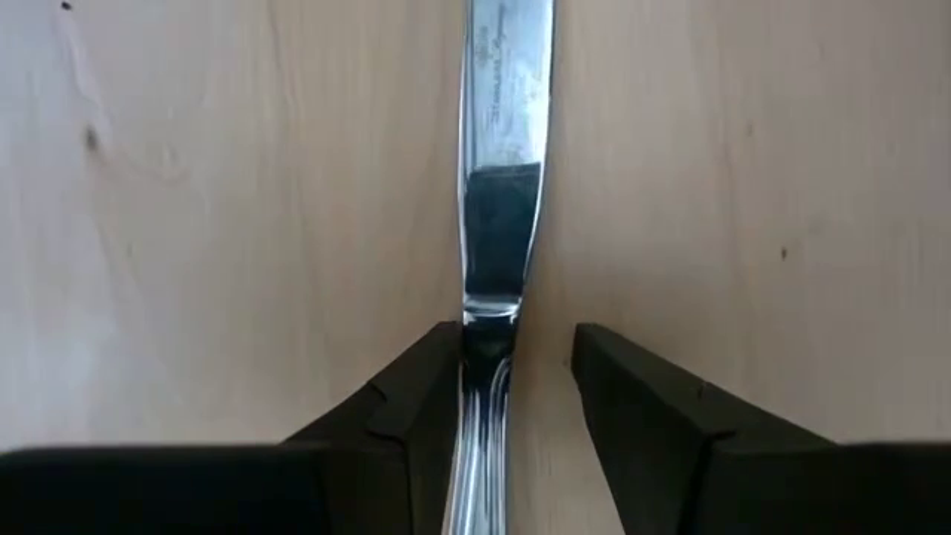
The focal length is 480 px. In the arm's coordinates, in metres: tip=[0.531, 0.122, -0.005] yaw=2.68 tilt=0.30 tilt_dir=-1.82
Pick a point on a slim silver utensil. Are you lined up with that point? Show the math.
Slim silver utensil: pixel (510, 24)
Spot straight below the gripper: (519, 346)
Gap right in the picture ≈ -0.003 m
Gap up in the picture ≈ 0.066 m
Picture right, in the arm's axes = (cos(yaw), sin(yaw)) = (cos(2.68), sin(2.68)) = (-0.895, 0.445)
Picture up, in the arm's axes = (-sin(yaw), cos(yaw)) = (-0.445, -0.895)
Move = gap right · picture right + gap up · picture up = -0.003 · (-0.895, 0.445) + 0.066 · (-0.445, -0.895) = (-0.027, -0.060) m
Goal = tip + move = (0.531, 0.122) + (-0.027, -0.060) = (0.504, 0.062) m
Distance to move = √((-0.027)² + (-0.060)²) = 0.066 m
Lined up (within 0.02 m)? 0.066 ≥ 0.02, so no
